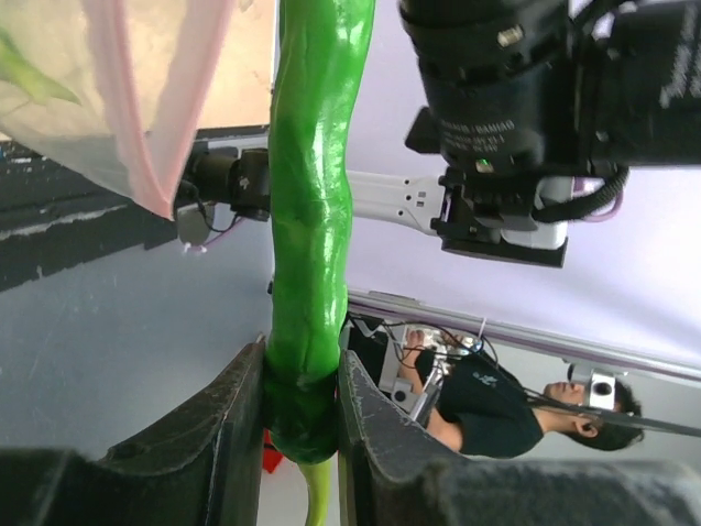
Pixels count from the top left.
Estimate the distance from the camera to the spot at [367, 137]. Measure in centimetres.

85.4

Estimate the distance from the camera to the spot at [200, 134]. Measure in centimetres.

65.2

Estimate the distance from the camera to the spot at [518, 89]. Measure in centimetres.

17.6

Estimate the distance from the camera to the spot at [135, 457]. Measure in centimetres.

3.7

